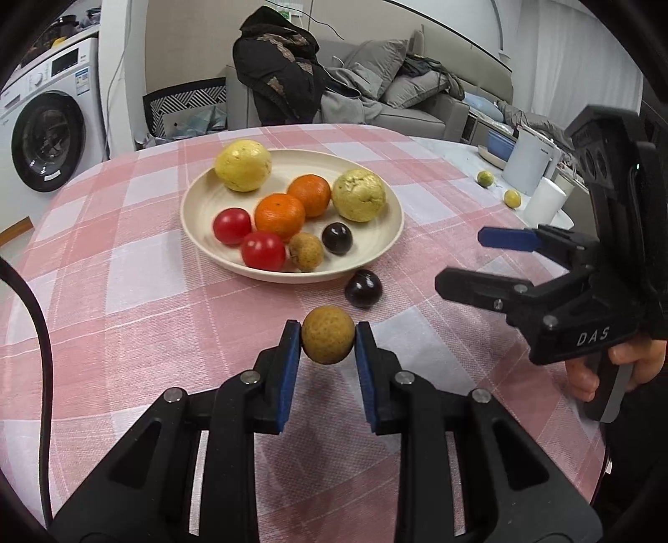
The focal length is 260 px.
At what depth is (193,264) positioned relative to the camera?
17.8 centimetres

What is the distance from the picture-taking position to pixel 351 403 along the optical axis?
12.6 centimetres

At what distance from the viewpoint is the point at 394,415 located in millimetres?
66

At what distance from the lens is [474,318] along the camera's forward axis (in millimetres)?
178

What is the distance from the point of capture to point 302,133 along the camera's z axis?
405mm

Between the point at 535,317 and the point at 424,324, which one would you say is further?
the point at 424,324

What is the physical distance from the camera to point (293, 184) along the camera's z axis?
213mm

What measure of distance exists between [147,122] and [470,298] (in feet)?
5.417

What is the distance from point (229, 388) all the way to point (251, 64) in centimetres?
97.3

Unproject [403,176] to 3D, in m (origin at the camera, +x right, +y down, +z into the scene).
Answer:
(0.105, -0.118, 0.332)

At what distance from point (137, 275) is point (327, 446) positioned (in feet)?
0.590

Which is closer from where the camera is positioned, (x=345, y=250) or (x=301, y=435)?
(x=301, y=435)

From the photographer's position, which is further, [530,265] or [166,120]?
[166,120]

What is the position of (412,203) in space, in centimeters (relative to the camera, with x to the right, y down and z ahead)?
(10.0, -6.9, 28.5)

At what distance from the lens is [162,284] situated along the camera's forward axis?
0.526 ft

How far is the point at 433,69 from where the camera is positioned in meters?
1.101

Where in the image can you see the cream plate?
[383,238]

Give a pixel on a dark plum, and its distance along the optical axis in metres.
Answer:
[363, 289], 0.161 metres

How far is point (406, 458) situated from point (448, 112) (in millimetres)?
1654

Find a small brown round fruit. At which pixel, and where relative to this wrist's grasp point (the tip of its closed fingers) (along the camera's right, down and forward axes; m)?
[328, 339], offset (0.001, -0.001, -0.023)
